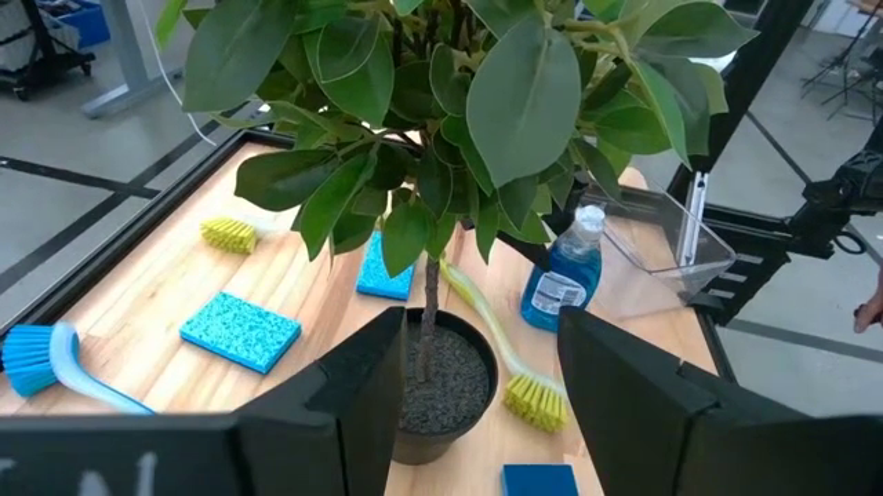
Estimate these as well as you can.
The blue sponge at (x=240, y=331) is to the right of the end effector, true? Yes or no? No
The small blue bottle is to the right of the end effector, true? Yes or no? Yes
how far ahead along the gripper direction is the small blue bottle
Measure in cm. 35.8 cm
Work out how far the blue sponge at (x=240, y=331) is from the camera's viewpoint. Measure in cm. 45.8 cm
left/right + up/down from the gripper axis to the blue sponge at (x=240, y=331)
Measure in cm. Left: 22.2 cm and down: 17.8 cm
